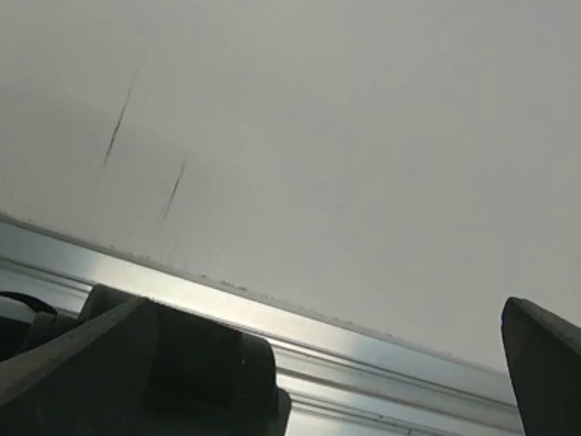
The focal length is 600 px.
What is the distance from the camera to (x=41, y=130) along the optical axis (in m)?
0.33

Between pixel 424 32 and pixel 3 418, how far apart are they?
0.42 meters

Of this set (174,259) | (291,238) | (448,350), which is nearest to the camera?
(174,259)

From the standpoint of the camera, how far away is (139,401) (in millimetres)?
137

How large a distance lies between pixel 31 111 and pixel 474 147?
1.001 feet

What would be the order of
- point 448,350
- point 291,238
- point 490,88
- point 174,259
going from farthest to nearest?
point 490,88, point 448,350, point 291,238, point 174,259

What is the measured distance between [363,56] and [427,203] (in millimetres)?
114

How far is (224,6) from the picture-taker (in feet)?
1.27

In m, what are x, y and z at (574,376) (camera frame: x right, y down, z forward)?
(0.049, 0.028, 0.099)

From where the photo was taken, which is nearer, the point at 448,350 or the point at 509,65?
the point at 448,350

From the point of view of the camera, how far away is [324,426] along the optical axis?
14.25 inches

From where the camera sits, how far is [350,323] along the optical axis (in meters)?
0.38

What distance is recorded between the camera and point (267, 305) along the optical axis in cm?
36.3

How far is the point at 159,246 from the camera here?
0.35m

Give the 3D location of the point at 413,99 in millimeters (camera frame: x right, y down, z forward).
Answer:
(89, -86, 433)

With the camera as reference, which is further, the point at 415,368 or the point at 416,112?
the point at 416,112

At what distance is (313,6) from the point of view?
0.41 metres

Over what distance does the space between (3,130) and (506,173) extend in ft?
1.14

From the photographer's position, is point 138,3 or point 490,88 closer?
point 138,3

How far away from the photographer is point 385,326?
392 mm

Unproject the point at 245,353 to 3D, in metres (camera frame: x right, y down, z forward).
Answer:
(-0.017, 0.048, 0.205)

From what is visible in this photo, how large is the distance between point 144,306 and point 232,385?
0.07 metres

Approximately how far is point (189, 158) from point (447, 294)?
20.2 centimetres
